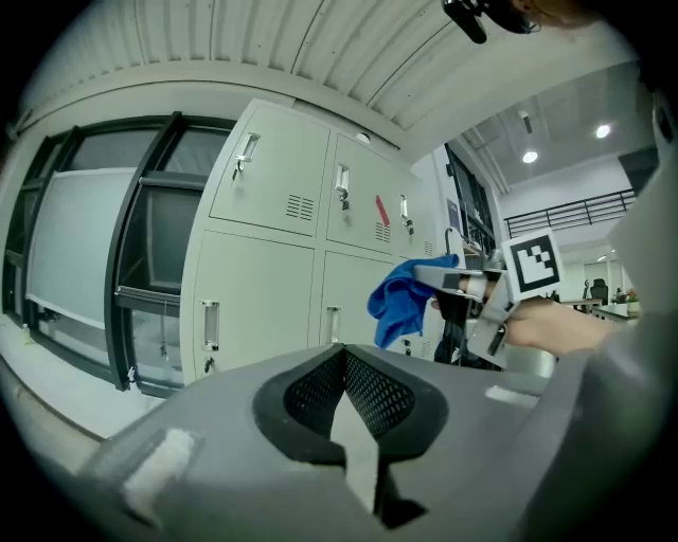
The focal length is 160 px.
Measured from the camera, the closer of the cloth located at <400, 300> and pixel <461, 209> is the cloth located at <400, 300>.
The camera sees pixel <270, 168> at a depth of 349mm.
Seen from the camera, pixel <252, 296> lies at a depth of 309mm.
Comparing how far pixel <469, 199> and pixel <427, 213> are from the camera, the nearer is pixel <427, 213>.
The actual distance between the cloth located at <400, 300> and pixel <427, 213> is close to 662mm.
